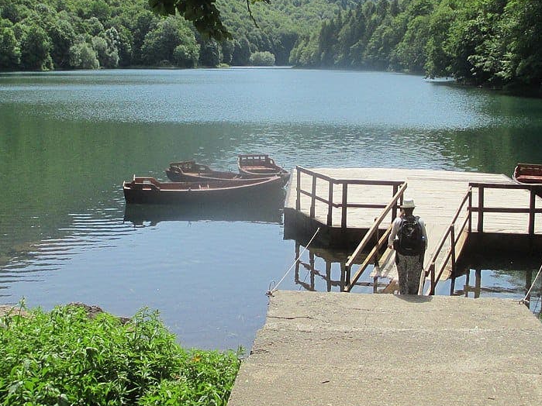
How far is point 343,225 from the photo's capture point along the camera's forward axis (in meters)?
16.7

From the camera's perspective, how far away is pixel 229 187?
21612mm

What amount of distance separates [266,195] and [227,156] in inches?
400

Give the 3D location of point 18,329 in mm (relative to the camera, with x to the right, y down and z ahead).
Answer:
(-2038, 1019, 5682)

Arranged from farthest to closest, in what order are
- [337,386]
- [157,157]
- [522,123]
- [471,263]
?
[522,123]
[157,157]
[471,263]
[337,386]

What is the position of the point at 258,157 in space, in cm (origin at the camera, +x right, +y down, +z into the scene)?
(-47, -173, 2621)

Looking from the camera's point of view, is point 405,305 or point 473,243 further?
point 473,243

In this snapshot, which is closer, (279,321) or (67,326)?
(67,326)

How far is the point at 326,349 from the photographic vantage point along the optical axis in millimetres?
6826

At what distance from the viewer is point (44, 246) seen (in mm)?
17051

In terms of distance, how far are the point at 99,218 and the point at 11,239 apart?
9.99ft

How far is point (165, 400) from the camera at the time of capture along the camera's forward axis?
4.71m

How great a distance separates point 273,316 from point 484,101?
5609cm

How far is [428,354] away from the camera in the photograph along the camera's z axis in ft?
22.0

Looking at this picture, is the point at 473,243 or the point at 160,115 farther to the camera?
the point at 160,115

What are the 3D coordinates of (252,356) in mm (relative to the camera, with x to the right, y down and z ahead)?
(-175, 1424, 6600)

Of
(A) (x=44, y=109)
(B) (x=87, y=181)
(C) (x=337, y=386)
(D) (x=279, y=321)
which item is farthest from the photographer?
(A) (x=44, y=109)

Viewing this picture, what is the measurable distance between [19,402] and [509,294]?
39.2ft

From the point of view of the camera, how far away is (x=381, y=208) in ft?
59.3

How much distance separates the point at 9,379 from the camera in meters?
4.38

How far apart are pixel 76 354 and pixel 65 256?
1206cm

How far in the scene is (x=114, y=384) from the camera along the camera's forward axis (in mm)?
4872

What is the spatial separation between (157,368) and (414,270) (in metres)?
6.14
